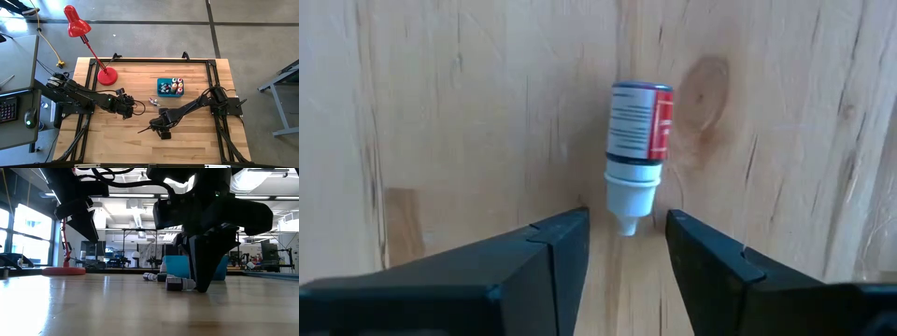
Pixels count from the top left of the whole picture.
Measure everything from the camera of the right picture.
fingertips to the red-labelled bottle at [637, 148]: 35 mm
